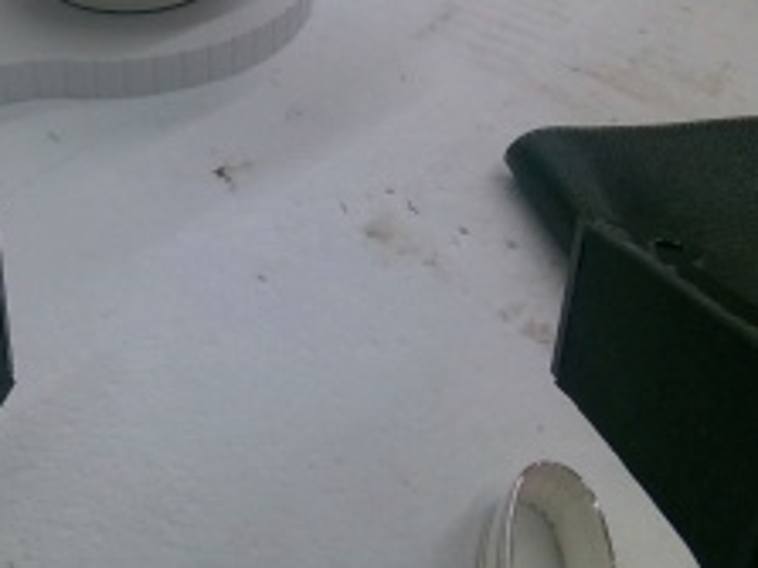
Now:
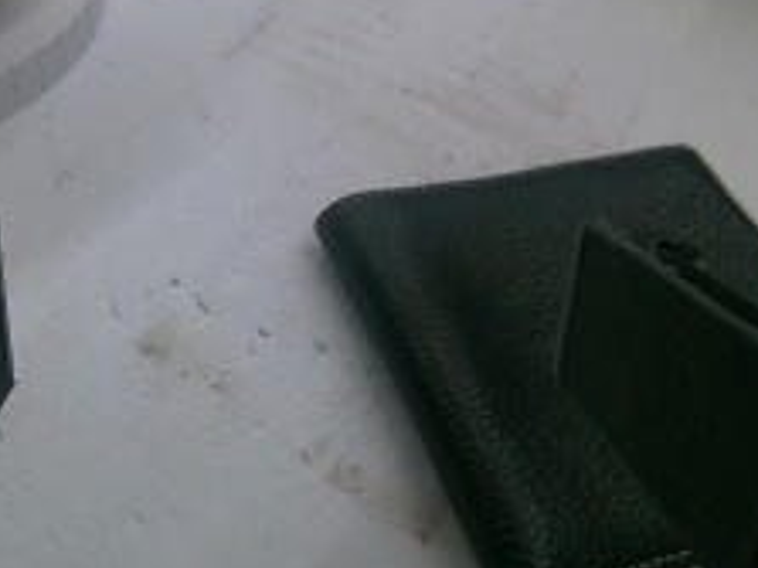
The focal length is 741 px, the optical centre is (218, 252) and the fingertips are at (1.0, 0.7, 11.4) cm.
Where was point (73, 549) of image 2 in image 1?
[326, 356]
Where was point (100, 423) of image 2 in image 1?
[339, 279]
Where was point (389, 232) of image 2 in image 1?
[573, 158]
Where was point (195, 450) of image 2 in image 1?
[415, 303]
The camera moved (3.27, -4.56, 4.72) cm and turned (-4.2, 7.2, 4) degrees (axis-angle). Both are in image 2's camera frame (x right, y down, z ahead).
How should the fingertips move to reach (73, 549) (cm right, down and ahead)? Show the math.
Same point in image 1: (326, 356)
Lens distortion: small
Without the rotation = (326, 356) rotated by (4.2, -7.2, -4) degrees = (237, 296)
Disparity in y = 296 - 549 = -253 px
Pixels from centre = 296 - 252 = 44 px
Depth = (focal length * move down - pixels from centre * move ahead) / disparity = (741 * (-4.56) - 44 * 4.72) / (-253) = (-3378.96 - 207.68) / (-253) = -3586.64 / (-253) = 14.2 cm
Right of the camera = (x - centre x) * depth / focal length = (73 - 218) * 14.2 / 741 = -2.8 cm
Down from the camera = (y - centre y) * depth / focal length = (549 - 252) * 14.2 / 741 = 5.7 cm
From the fingertips = (right, down, depth) - fingertips = (-2.8, 5.7, 14.2) - (1.0, 0.7, 11.4) = (-3.8, 5.0, 2.8) cm
Between the fingers? no
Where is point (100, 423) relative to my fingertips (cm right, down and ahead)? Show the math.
Same point in image 1: (339, 279)
Lens distortion: small
Without the rotation = (339, 279) rotated by (4.2, -7.2, -4) degrees = (245, 219)
Disparity in y = 219 - 423 = -204 px
Pixels from centre = 219 - 252 = -33 px
Depth = (focal length * move down - pixels from centre * move ahead) / disparity = (741 * (-4.56) - (-33) * 4.72) / (-204) = (-3378.96 - (-155.76)) / (-204) = -3223.2 / (-204) = 15.8 cm
Right of the camera = (x - centre x) * depth / focal length = (100 - 218) * 15.8 / 741 = -2.5 cm
Down from the camera = (y - centre y) * depth / focal length = (423 - 252) * 15.8 / 741 = 3.6 cm
From the fingertips = (right, down, depth) - fingertips = (-2.5, 3.6, 15.8) - (1.0, 0.7, 11.4) = (-3.5, 2.9, 4.4) cm
Between the fingers? no
